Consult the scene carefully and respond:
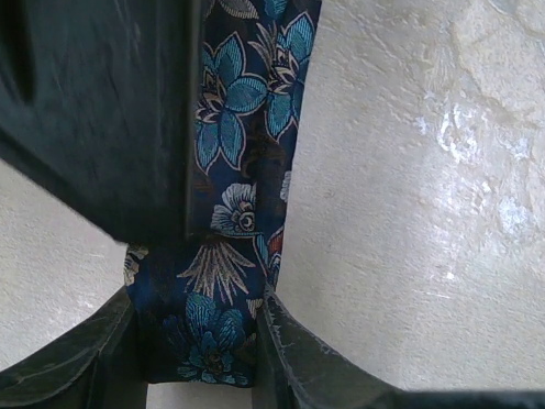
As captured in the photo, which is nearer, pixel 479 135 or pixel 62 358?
pixel 62 358

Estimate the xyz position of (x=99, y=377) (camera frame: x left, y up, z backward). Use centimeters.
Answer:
(2.7, -2.7, -7.2)

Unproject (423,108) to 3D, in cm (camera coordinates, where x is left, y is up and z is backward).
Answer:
(-4.8, 3.1, -15.9)

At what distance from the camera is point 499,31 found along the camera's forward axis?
160 mm

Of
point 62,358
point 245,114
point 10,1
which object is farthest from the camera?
point 245,114

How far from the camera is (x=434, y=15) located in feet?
0.527

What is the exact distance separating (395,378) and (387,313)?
0.068 feet

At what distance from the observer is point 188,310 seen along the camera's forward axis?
133 mm

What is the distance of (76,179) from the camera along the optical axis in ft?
0.247

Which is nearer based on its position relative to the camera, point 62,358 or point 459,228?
point 62,358

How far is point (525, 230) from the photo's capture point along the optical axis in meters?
0.157

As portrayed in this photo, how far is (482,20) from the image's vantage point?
0.160 m

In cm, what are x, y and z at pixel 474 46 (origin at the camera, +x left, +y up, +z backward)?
(-6.5, 5.1, -16.0)

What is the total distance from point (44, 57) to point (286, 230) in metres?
0.106

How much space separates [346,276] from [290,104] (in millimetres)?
58

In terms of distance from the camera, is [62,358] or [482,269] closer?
[62,358]

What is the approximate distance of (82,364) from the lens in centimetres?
7.9

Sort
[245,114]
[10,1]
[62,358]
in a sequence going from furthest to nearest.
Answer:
[245,114], [62,358], [10,1]

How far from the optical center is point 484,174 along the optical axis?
0.158 meters

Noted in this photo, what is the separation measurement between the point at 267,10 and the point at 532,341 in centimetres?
13.3

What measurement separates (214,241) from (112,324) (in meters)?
0.047

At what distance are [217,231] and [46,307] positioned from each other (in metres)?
0.070

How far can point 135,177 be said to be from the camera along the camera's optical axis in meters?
0.076
